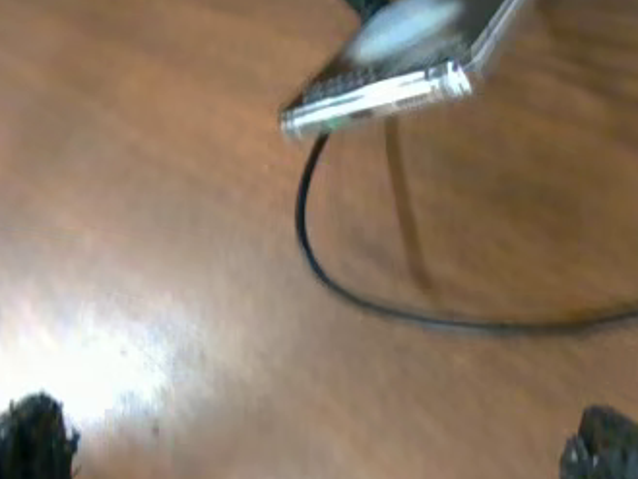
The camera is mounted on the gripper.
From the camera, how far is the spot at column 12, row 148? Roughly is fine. 46 cm
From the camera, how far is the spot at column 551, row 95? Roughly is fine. 25 cm
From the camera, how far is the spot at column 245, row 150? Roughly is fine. 33 cm
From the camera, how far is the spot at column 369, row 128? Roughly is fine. 29 cm
